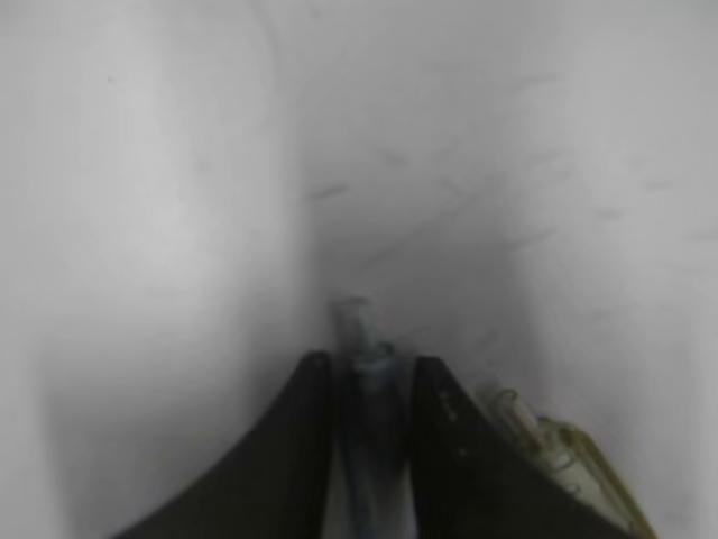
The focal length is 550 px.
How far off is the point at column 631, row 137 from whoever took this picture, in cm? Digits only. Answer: 12.6
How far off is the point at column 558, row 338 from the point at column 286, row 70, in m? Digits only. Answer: 0.087
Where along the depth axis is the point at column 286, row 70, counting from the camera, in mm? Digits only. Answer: 115
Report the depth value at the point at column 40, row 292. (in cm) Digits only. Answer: 11.6
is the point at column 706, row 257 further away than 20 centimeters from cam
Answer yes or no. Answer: No.
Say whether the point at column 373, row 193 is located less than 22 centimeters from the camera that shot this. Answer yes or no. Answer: Yes.
